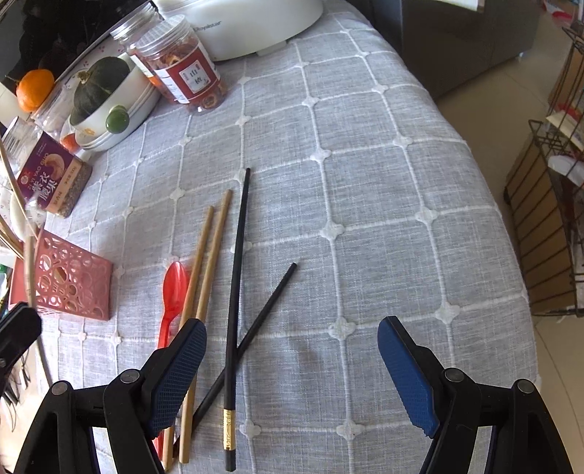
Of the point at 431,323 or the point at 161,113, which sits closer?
the point at 431,323

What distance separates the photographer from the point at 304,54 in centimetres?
27.3

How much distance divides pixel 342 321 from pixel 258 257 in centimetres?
7.9

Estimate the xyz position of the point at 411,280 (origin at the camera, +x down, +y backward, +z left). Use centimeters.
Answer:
(2.4, -16.9, -8.0)

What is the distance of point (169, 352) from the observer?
0.280 ft

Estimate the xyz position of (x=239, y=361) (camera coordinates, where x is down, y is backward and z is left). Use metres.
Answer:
(0.086, -0.181, 0.039)

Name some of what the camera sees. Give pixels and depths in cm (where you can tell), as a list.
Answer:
- red spoon (173,292): 20.8 cm
- nut jar (51,182)

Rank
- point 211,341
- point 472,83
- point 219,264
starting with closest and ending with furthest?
point 211,341 → point 219,264 → point 472,83

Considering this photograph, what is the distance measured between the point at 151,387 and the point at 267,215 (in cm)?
16.6

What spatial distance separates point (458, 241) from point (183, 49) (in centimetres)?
30.2

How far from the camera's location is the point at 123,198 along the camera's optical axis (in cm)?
27.4

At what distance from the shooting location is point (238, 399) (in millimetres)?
172

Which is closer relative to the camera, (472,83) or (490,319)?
(490,319)

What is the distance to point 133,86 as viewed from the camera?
259 mm

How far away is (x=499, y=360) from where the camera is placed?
13.0cm

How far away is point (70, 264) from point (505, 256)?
37.2 centimetres

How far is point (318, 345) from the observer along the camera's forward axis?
17.3cm

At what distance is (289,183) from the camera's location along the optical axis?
0.722 ft
